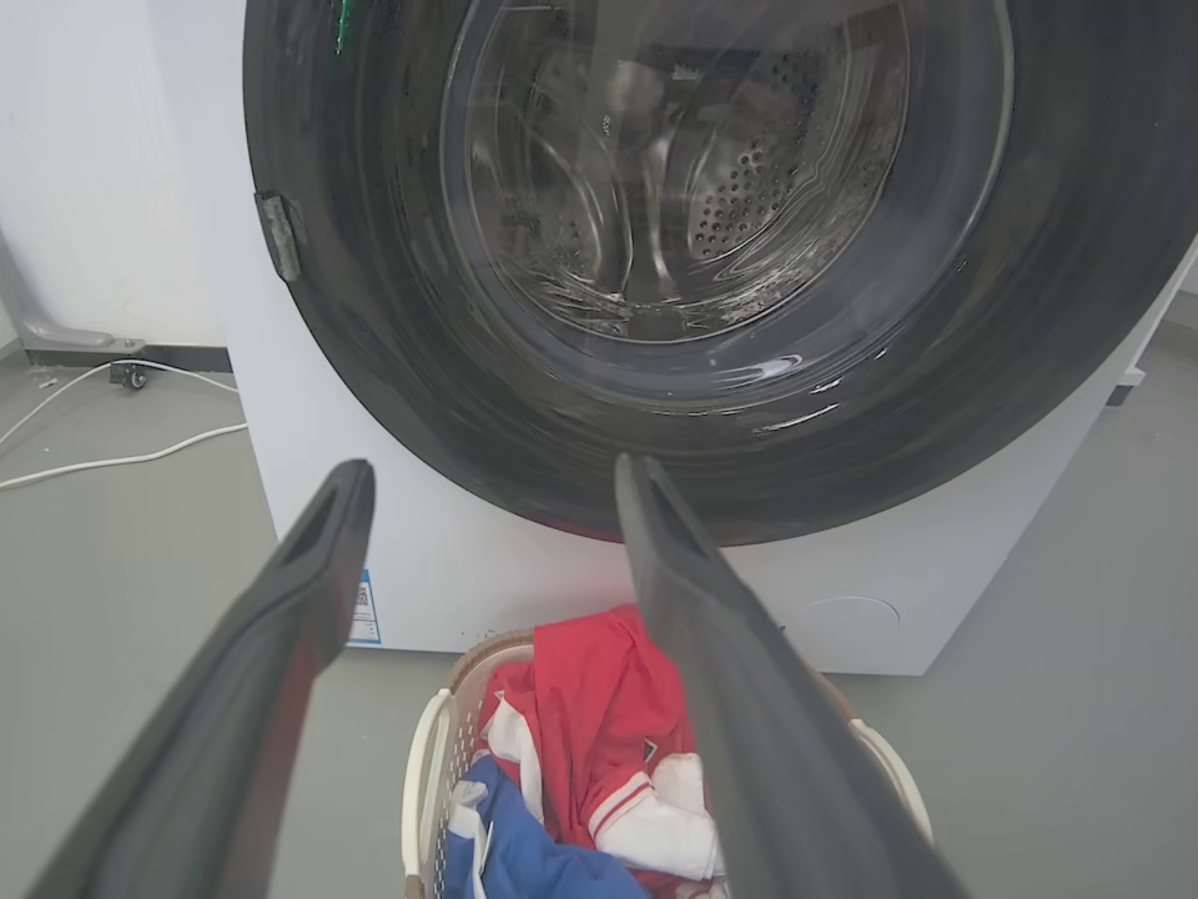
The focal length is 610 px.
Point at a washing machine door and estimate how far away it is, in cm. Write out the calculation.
Pixel: (353, 324)
Edges: (278, 273), (1173, 273)
Apparent size = 1173 − 278 = 895 px
Physical size ≈ 48.7 cm
Distance from the camera = focal length × physical size ÷ apparent size = 610 × 48.7 ÷ 895 = 33.2 cm
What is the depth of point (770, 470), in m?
0.404
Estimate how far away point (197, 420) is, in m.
1.007
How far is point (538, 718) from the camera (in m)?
0.444
